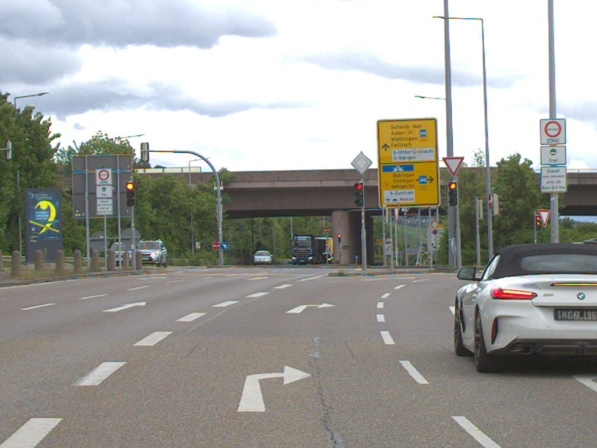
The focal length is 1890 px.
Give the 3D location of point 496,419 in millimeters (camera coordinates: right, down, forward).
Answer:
(1556, 1524, 14862)

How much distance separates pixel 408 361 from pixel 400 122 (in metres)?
49.8

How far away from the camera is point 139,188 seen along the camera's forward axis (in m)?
72.0

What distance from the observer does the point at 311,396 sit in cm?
1680

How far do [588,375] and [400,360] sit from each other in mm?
2750

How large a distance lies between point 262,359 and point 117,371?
2.31 meters

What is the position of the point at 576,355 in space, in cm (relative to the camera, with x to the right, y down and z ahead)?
(264, 123, 1790)

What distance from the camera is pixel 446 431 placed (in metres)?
14.0

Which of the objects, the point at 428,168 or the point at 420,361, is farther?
the point at 428,168

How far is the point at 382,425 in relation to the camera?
14411 millimetres

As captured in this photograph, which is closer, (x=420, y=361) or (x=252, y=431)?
(x=252, y=431)

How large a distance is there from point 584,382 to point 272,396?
3.39 metres

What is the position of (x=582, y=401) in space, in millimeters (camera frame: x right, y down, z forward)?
(2455, 1520, 16337)

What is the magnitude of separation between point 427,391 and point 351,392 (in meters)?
0.74

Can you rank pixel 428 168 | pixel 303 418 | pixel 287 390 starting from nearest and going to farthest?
1. pixel 303 418
2. pixel 287 390
3. pixel 428 168

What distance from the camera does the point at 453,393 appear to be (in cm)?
1704

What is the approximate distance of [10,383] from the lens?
17914 mm

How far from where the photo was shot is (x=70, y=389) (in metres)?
17.3

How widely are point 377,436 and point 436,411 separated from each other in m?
1.84

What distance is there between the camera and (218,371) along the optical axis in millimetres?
19482

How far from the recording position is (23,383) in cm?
1787

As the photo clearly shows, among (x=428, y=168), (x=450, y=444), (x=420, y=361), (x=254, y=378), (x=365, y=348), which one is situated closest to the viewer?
(x=450, y=444)

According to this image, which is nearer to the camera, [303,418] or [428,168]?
[303,418]
